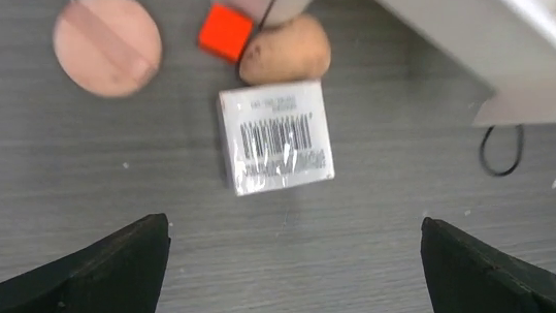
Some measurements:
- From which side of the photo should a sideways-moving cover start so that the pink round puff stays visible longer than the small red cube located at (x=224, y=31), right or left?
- right
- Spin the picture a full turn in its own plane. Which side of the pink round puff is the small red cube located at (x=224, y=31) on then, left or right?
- right
